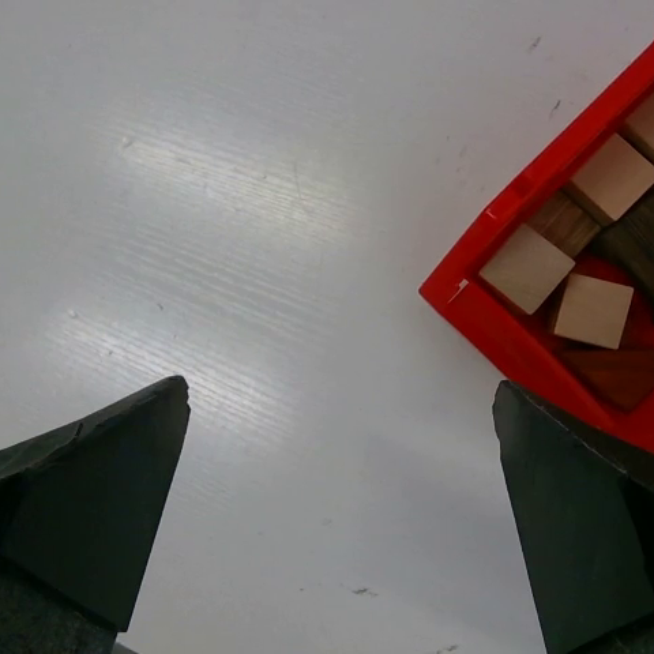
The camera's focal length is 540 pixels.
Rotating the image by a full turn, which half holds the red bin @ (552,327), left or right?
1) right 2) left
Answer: 1
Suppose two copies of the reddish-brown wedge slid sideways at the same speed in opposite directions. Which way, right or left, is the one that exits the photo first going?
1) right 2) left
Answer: 1
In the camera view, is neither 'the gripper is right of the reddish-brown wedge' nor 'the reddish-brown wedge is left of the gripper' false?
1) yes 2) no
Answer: 2
